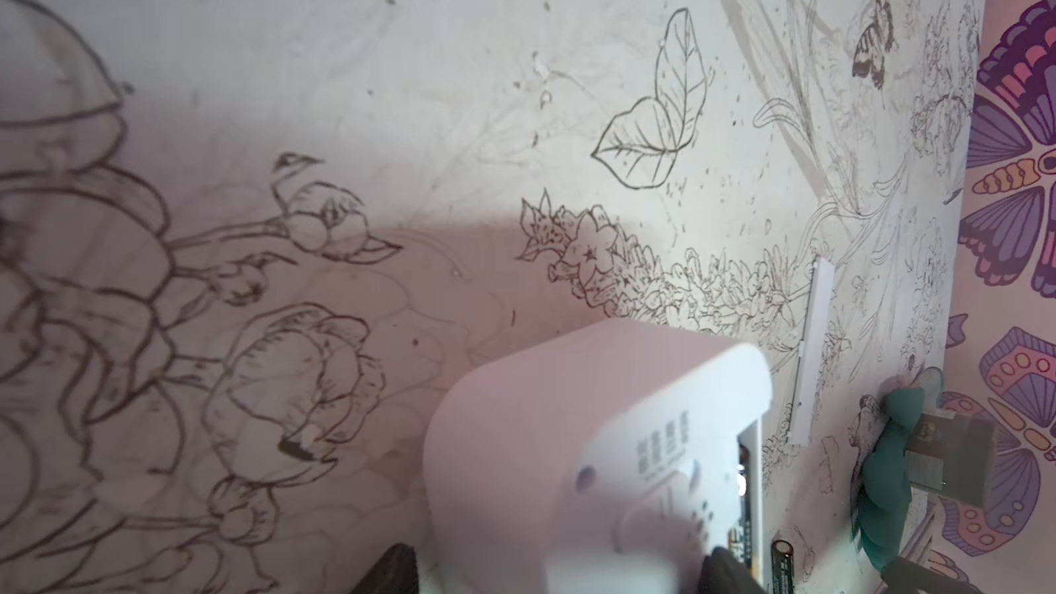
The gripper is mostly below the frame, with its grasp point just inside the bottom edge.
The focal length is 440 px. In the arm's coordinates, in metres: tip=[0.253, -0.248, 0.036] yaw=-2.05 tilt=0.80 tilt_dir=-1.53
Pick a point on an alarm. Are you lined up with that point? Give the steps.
Alarm: at (563, 480)
Where the gripper would land, going straight down: (559, 572)
Offset right in the picture ≈ -0.017 m
Offset up in the picture ≈ 0.032 m
Picture right, in the arm's axes = (cos(yaw), sin(yaw)) = (cos(-2.05), sin(-2.05)) = (-0.461, -0.887)
Picture up, in the arm's axes = (-sin(yaw), cos(yaw)) = (0.887, -0.461)
Move = offset right * picture right + offset up * picture up = -0.017 * (-0.461, -0.887) + 0.032 * (0.887, -0.461) = (0.036, 0.000) m
Goal = tip + move = (0.253, -0.248) + (0.036, 0.000) = (0.289, -0.248) m
Length of the move = sqrt(0.036^2 + 0.000^2) = 0.036 m
Lined up (within 0.02 m)? 0.036 >= 0.02, so no
